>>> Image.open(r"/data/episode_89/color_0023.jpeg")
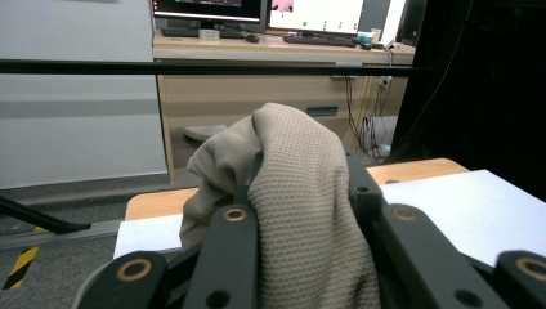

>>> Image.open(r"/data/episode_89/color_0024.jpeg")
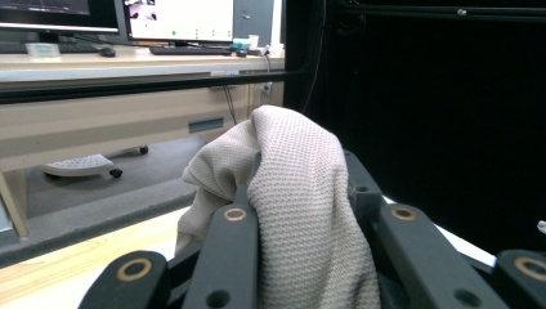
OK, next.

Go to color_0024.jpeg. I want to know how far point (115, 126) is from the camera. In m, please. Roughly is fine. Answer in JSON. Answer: {"value_m": 1.3}
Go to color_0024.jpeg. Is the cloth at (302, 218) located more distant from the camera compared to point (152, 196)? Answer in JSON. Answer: {"value": false}
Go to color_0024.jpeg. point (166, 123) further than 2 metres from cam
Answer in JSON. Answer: {"value": false}
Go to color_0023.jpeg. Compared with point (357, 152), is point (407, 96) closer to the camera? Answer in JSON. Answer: {"value": true}
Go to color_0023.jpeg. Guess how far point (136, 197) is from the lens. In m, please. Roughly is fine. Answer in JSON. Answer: {"value_m": 0.5}
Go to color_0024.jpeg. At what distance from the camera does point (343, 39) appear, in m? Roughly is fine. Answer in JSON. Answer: {"value_m": 1.5}
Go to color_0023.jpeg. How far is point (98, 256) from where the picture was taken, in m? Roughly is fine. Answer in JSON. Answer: {"value_m": 1.1}
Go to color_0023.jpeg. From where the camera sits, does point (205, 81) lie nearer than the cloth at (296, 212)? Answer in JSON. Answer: {"value": false}
